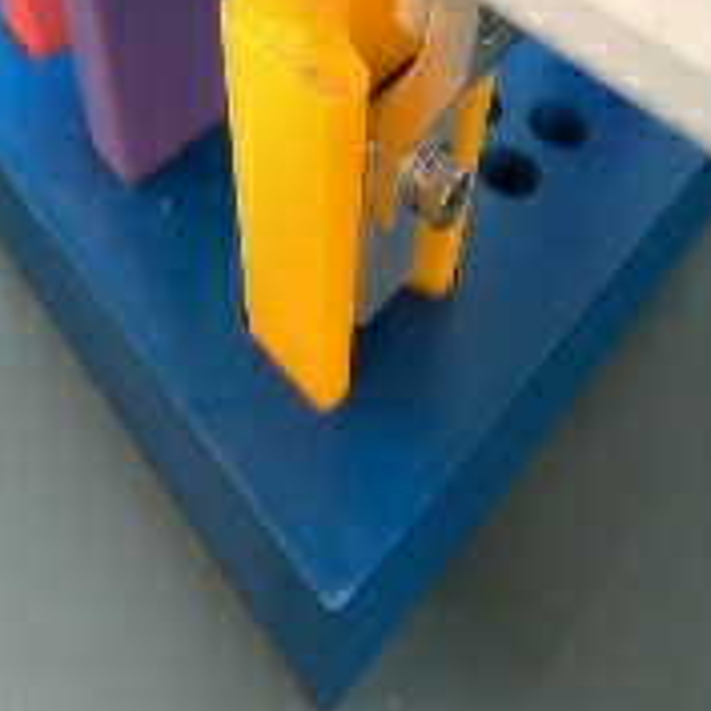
Q: From this vantage point, how far off is pixel 70,447?
a: 18.8 centimeters
b: 31.3 centimeters
A: a
Q: Work out how far pixel 612,198 is from the camera's viewpoint.
a: 6.4 centimeters
b: 18.4 centimeters
c: 31.0 centimeters
d: 10.9 centimeters
A: b
Q: What's the z-distance of pixel 548,315 from the camera?
a: 33.5 centimeters
b: 70.4 centimeters
c: 15.9 centimeters
d: 7.6 centimeters
A: c
Q: Tell me the distance from the viewpoint to pixel 379,42.
a: 6.7 centimeters
b: 21.2 centimeters
c: 37.8 centimeters
d: 11.9 centimeters
A: d
Q: Depth-wise, pixel 600,291 or pixel 379,504: which comes first?
a: pixel 600,291
b: pixel 379,504
A: b
Q: Compute the depth of pixel 664,387 in camera coordinates.
a: 12.6 centimeters
b: 37.2 centimeters
c: 21.6 centimeters
A: c
Q: Between pixel 379,42 and pixel 664,387, how far is it?
a: 14.8 centimeters
b: 8.3 centimeters
A: a
